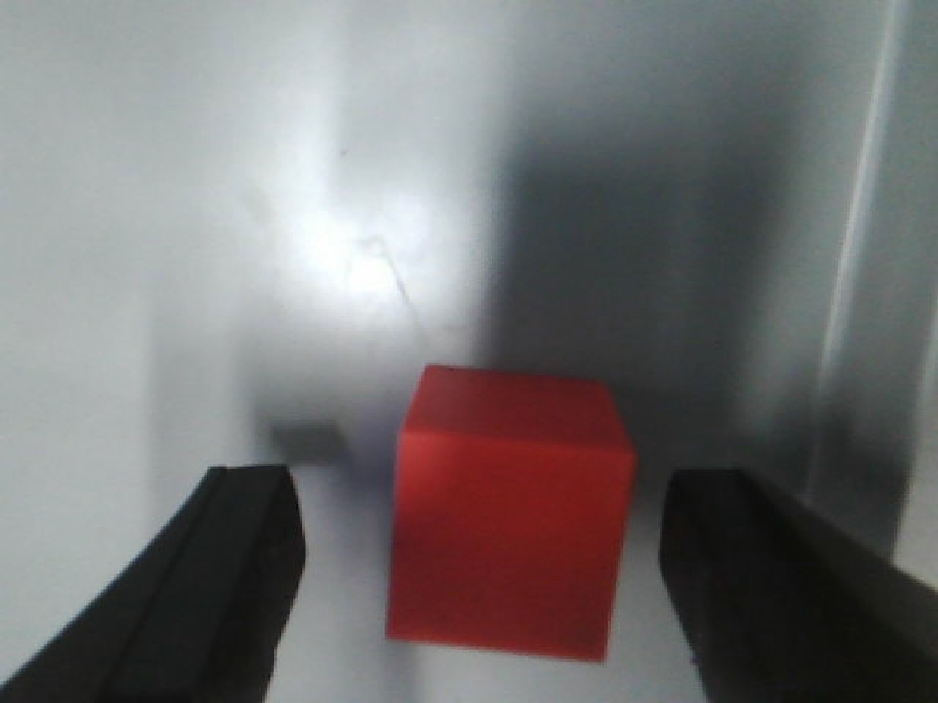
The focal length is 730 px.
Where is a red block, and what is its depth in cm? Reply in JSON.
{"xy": [516, 465], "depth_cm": 10.7}
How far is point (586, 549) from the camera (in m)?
0.109
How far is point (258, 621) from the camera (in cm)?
10.3
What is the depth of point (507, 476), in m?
0.107
